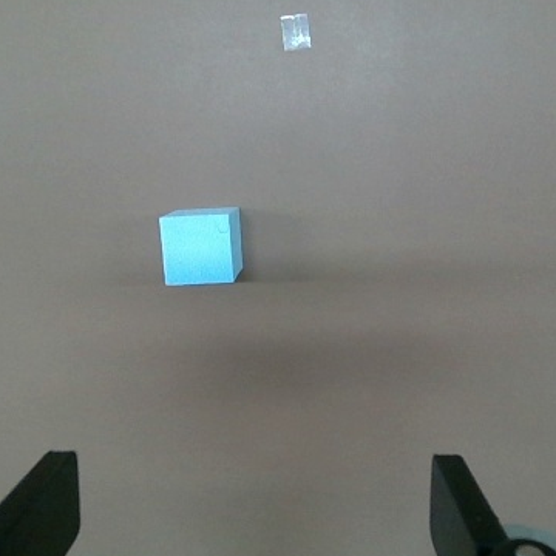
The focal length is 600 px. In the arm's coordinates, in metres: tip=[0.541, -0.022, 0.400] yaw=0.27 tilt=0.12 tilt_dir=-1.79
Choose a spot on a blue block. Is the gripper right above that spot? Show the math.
Blue block: at (200, 247)
Where the gripper would land: (308, 222)
Error right in the image: about -0.092 m
Error up in the image: about -0.012 m
Image right, in the arm's axes = (cos(yaw), sin(yaw)) = (cos(0.27), sin(0.27)) = (0.964, 0.267)
Image up, in the arm's axes = (-sin(yaw), cos(yaw)) = (-0.267, 0.964)
Move = error right * image right + error up * image up = -0.092 * (0.964, 0.267) + (-0.012) * (-0.267, 0.964) = (-0.085, -0.036) m
Target = tip + move = (0.541, -0.022) + (-0.085, -0.036) = (0.456, -0.058) m
Distance to move = sqrt((-0.085)^2 + (-0.036)^2) = 0.092 m
Lined up (within 0.02 m)? 0.092 >= 0.02, so no
